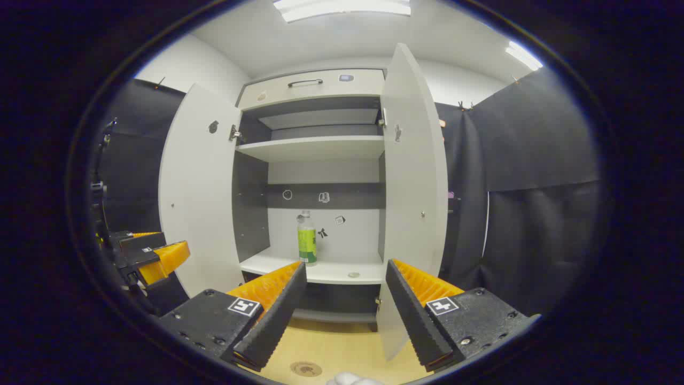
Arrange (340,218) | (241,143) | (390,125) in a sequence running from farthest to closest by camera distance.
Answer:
1. (340,218)
2. (241,143)
3. (390,125)

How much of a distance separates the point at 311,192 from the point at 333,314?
606 mm

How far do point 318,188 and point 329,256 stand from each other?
1.080 ft

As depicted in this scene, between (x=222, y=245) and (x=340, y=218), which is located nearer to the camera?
(x=222, y=245)

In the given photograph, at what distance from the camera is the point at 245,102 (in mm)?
435

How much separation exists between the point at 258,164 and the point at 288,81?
0.390m

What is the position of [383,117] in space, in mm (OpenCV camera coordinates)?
(111, -243, 412)

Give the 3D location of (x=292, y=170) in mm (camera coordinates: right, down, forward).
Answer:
(-223, -129, 725)

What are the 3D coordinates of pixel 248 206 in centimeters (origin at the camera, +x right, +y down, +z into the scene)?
(-34.6, 3.9, 56.3)

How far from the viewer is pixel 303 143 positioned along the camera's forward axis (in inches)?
18.62

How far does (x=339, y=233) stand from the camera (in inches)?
28.38

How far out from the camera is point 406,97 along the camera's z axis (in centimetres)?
22.7

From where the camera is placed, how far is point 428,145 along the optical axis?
0.606 ft

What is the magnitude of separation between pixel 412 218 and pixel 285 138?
683 millimetres

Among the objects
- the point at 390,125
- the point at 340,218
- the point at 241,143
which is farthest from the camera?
the point at 340,218

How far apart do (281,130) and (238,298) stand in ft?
2.630

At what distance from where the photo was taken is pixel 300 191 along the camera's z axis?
0.727 metres

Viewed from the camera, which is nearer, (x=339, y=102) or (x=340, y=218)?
(x=339, y=102)

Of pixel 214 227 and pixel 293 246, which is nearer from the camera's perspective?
pixel 214 227

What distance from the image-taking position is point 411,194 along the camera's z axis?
0.839ft

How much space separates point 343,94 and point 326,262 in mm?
660

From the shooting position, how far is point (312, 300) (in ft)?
1.897

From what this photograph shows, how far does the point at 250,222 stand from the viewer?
576 millimetres
